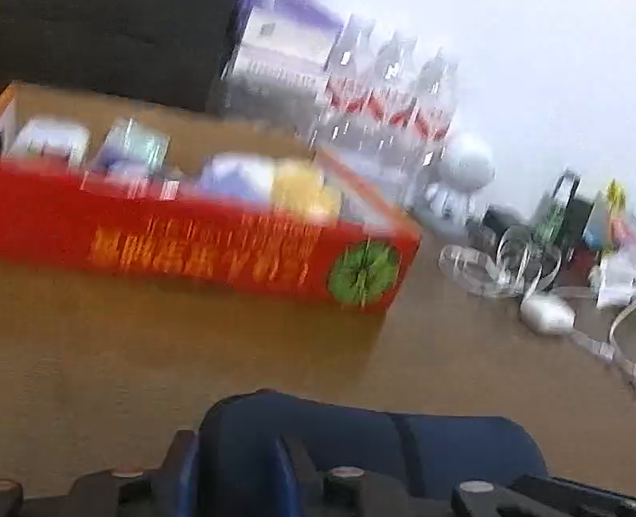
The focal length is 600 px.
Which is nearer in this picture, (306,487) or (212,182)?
(306,487)

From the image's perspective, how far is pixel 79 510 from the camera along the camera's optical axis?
0.263 ft

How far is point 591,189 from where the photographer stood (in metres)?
0.889

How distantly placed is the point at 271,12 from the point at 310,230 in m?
0.280

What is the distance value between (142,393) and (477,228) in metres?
0.625

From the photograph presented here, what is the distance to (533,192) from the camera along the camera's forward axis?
86.7 centimetres

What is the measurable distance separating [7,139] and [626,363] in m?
0.643

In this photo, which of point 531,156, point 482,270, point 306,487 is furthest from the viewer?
point 531,156

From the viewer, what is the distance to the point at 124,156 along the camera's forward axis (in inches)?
19.54

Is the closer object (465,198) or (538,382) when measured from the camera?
(538,382)

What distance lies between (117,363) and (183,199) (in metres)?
0.113

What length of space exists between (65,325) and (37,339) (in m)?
0.023

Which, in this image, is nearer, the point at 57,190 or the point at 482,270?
the point at 57,190

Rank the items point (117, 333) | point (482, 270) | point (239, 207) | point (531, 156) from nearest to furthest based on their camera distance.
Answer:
point (117, 333), point (239, 207), point (482, 270), point (531, 156)

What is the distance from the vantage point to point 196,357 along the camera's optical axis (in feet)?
1.076

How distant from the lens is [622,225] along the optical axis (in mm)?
857

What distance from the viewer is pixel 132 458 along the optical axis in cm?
24.2

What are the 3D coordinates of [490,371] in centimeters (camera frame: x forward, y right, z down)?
(44.8, 13.7, 8.6)

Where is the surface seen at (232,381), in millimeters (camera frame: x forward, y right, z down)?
(321, -47, 67)

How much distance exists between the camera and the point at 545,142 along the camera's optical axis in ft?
2.735

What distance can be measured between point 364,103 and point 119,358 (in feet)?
1.636

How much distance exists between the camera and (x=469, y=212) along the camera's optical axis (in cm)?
80.6

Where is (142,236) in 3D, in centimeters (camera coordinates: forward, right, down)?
(36.1, -10.9, -1.5)
